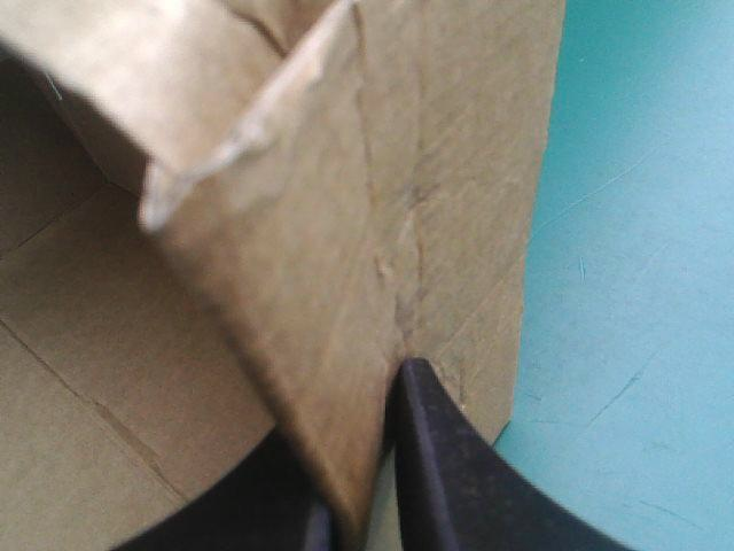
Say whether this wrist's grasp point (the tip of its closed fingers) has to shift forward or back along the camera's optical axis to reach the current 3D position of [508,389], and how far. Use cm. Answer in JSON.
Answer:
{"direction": "forward", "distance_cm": 7.2}

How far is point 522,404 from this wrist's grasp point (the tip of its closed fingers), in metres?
0.115

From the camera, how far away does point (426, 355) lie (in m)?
0.123

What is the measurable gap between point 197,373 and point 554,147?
20.3 cm

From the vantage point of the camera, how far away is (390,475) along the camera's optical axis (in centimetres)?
10.7

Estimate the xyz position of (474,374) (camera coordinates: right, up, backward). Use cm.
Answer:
(3.0, -3.5, -15.6)

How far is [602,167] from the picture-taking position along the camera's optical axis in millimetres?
276

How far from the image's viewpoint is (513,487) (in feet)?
0.243

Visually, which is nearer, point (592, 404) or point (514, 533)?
point (514, 533)

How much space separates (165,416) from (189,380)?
16 millimetres

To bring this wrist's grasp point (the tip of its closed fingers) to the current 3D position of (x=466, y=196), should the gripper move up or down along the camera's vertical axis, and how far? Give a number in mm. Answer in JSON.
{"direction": "up", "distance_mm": 42}

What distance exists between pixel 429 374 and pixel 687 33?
0.981 ft

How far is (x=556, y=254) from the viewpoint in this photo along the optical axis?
253 millimetres

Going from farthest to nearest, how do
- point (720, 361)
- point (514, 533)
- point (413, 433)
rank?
1. point (720, 361)
2. point (413, 433)
3. point (514, 533)

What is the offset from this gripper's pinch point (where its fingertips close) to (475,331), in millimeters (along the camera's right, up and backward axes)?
(26, 11, -21)

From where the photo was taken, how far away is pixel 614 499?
19.2 cm

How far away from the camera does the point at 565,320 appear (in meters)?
0.234

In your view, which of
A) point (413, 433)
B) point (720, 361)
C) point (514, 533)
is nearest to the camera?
point (514, 533)

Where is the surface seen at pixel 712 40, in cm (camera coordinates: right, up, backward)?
(18.6, 11.2, -30.6)

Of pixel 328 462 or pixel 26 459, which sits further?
pixel 26 459

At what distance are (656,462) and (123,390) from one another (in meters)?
0.201

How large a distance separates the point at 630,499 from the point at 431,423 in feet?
0.457

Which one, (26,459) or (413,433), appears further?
(26,459)

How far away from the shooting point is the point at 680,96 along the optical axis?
290mm

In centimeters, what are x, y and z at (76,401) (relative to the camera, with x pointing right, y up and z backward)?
(-11.6, -6.1, -22.9)

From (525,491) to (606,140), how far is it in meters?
0.249

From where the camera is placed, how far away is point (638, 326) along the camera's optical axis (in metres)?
0.226
